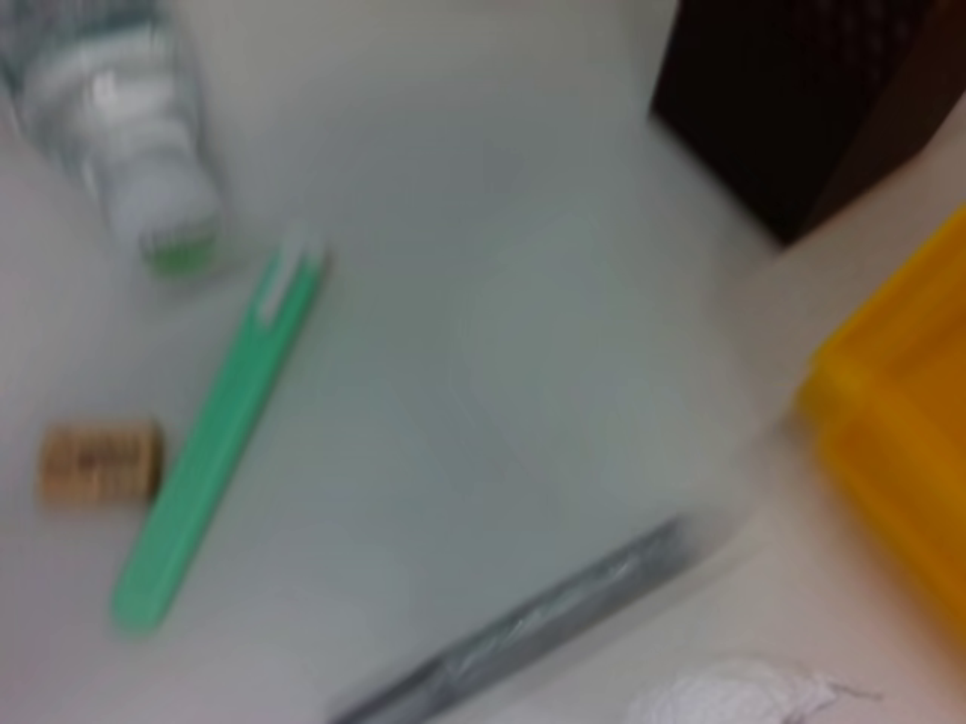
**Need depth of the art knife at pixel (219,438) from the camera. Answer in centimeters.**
28.0 centimeters.

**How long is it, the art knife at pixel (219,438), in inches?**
5.3 inches.

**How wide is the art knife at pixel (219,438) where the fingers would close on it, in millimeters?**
17 millimeters.

